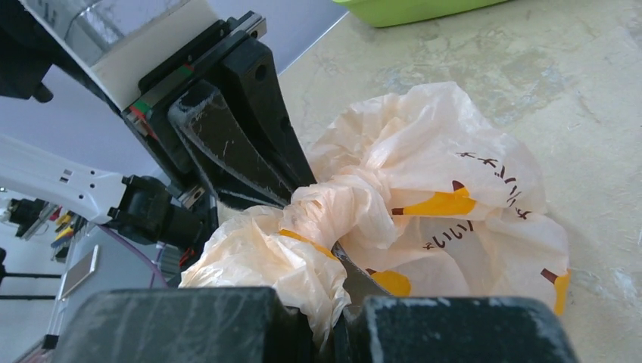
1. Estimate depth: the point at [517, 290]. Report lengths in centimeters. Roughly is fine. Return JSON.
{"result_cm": 18}
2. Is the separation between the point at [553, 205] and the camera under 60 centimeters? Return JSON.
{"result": true}
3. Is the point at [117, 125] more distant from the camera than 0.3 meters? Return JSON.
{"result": true}
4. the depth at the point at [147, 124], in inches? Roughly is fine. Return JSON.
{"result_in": 5}
